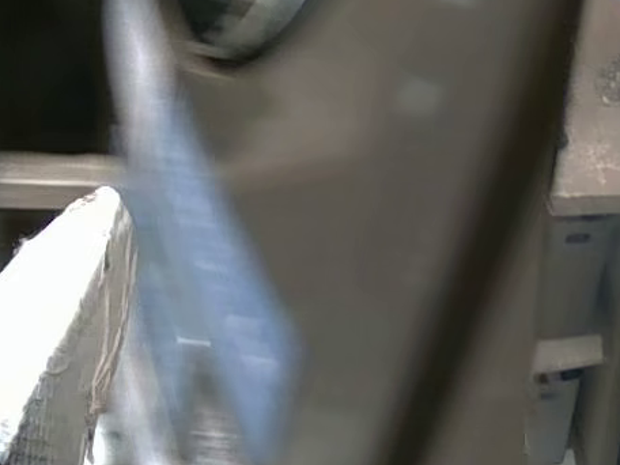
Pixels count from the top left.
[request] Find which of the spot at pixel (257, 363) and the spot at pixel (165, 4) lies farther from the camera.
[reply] spot at pixel (165, 4)
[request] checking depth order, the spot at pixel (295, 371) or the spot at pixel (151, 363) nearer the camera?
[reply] spot at pixel (295, 371)
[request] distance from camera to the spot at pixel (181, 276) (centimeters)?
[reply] 57.6
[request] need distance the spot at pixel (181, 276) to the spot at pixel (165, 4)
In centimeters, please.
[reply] 19.2
